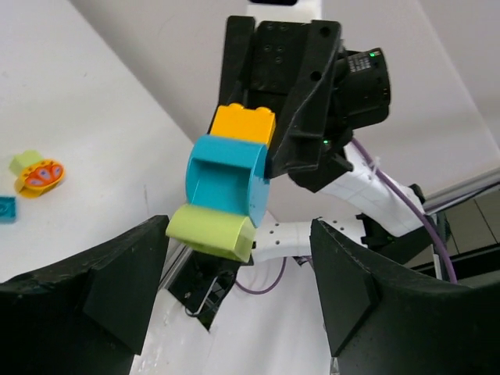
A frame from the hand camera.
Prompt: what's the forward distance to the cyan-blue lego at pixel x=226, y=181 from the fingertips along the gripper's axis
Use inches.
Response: 0.6 in

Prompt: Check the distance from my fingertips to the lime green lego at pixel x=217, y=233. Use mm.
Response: 17 mm

